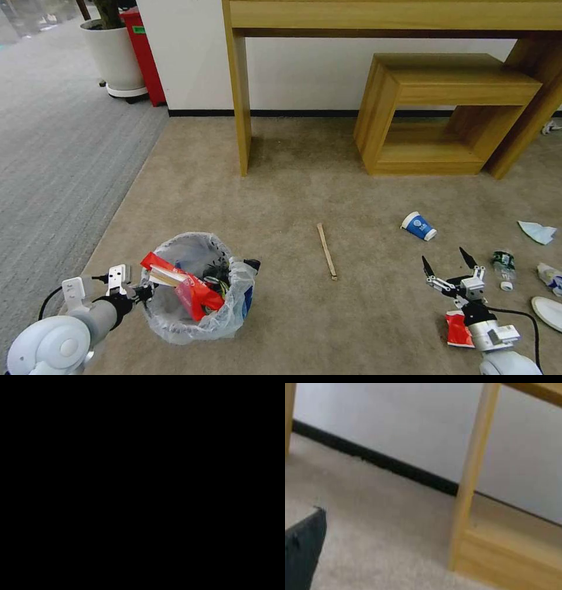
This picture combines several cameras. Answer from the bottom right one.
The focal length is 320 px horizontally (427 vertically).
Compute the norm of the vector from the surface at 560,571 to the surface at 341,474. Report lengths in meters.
0.841 m
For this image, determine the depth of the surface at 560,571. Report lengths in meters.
0.819 m
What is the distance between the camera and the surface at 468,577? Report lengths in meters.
0.852 m
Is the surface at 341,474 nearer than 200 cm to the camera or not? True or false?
true
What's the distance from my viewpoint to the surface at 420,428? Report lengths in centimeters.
146.9 cm
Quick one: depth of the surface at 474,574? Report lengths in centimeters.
84.9 cm
